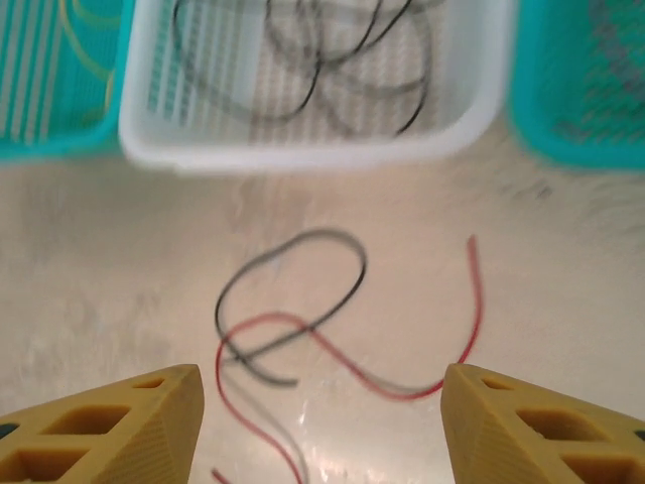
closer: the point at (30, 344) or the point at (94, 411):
the point at (94, 411)
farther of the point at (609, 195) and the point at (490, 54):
the point at (609, 195)
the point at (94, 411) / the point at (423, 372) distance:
26 centimetres
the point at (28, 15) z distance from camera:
46 centimetres
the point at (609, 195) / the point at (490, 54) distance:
14 centimetres
